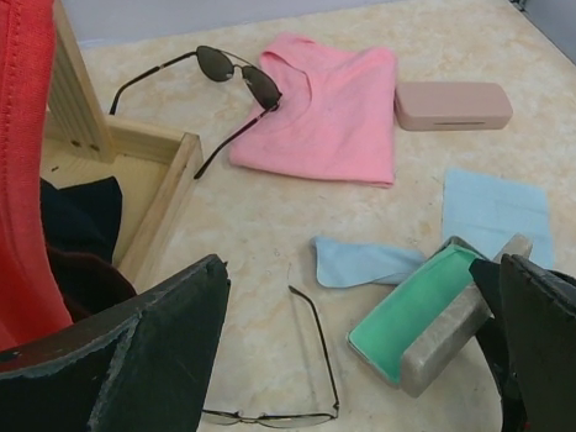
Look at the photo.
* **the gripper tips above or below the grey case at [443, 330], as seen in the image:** above
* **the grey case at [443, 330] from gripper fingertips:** 9 in
